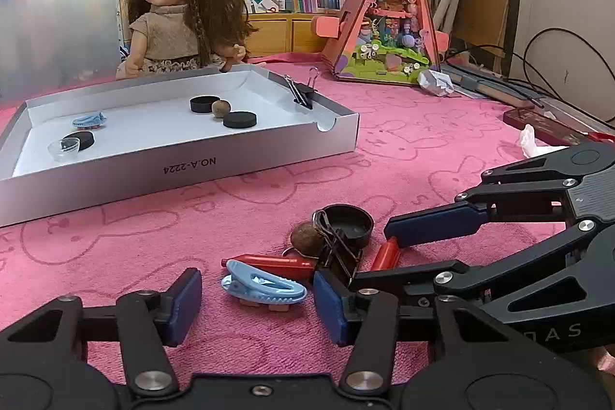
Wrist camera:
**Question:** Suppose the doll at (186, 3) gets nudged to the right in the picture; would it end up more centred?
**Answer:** Yes

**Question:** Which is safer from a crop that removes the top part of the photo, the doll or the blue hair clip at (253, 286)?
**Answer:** The blue hair clip

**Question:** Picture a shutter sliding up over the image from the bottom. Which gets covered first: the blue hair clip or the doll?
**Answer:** The blue hair clip

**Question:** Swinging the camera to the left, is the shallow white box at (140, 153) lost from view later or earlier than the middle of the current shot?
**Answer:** Later

